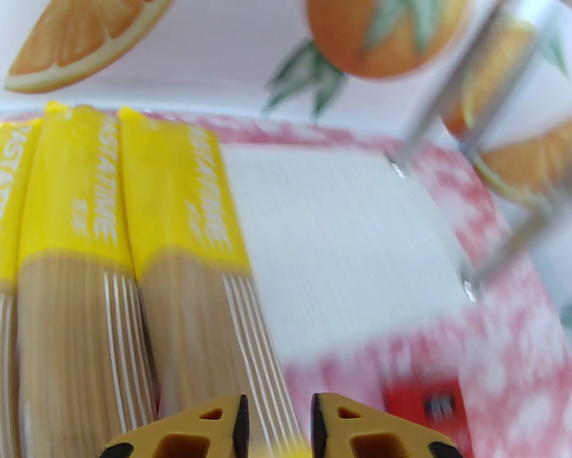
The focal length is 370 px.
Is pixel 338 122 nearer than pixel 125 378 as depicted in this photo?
No

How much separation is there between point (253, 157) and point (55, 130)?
6.87 inches

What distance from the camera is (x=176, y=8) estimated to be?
35.4cm

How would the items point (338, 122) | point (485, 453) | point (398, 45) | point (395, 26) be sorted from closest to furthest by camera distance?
point (485, 453), point (395, 26), point (398, 45), point (338, 122)

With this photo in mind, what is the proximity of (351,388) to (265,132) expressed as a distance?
33.2cm

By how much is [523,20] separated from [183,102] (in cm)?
58.7

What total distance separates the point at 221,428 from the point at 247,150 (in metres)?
0.28

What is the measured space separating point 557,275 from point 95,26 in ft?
2.59

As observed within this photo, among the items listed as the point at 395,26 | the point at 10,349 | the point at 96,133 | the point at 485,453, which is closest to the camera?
the point at 10,349

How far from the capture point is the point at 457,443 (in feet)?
0.81

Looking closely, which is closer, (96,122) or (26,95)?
(96,122)

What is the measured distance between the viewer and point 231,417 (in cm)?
7.5

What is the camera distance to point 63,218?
18.0cm

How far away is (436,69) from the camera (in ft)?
1.70

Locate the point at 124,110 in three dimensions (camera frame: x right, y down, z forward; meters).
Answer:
(-0.130, -0.096, 0.265)

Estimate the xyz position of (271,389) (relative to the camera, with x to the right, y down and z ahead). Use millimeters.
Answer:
(-7, 83, 178)

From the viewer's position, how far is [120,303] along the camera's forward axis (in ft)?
0.57

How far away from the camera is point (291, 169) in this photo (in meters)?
0.33

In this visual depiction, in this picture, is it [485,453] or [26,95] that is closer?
[485,453]

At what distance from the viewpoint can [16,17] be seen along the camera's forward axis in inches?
10.95

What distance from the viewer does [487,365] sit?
0.35 metres

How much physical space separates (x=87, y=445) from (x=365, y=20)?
1.704 ft

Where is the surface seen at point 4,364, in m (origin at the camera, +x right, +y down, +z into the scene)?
(-0.140, 0.068, 0.130)
